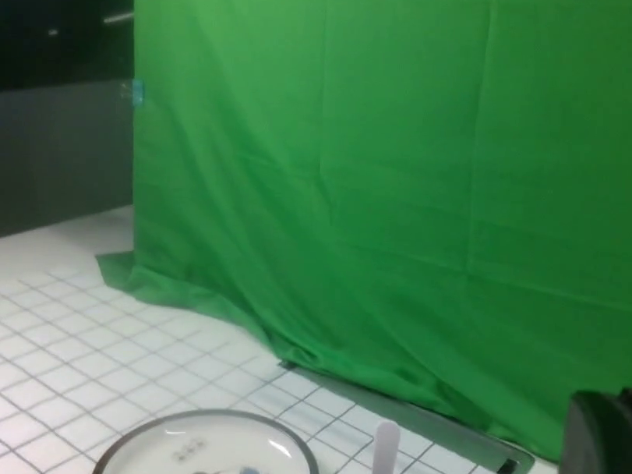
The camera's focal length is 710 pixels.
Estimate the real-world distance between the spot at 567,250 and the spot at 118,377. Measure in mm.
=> 480
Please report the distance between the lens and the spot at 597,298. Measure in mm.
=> 628
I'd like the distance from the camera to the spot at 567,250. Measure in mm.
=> 636
